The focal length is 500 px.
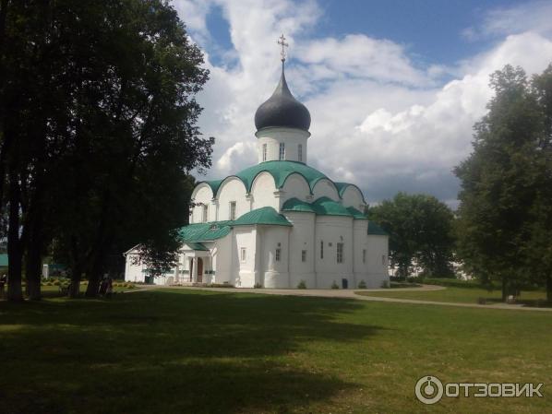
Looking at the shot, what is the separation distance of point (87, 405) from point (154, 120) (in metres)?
16.2

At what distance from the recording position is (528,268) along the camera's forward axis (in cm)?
2283

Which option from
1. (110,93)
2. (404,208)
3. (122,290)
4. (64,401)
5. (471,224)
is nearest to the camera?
(64,401)

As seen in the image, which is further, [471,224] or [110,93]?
[471,224]

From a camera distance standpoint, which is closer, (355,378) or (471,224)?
(355,378)

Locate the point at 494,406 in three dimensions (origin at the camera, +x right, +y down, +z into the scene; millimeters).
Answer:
(2949, 2693, 6795)

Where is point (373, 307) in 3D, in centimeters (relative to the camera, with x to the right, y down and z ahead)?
(416, 430, 2149)

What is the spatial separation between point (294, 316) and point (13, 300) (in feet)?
35.0

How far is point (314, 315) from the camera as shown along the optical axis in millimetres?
17722

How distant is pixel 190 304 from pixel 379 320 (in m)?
8.67

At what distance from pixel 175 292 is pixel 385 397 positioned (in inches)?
1008

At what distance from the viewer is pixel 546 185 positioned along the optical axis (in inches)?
905

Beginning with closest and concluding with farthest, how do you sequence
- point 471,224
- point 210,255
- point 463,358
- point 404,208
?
point 463,358, point 471,224, point 210,255, point 404,208

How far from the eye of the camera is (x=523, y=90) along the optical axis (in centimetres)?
2528

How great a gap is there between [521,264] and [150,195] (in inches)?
684

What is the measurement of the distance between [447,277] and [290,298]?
43382 millimetres

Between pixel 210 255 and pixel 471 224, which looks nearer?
pixel 471 224

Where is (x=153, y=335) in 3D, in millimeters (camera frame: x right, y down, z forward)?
(-2930, 3074, 12050)

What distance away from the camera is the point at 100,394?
6.78m

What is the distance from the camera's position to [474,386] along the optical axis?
305 inches

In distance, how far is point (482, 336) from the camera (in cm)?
1317

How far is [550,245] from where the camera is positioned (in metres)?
21.7

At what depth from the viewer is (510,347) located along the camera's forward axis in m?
11.4
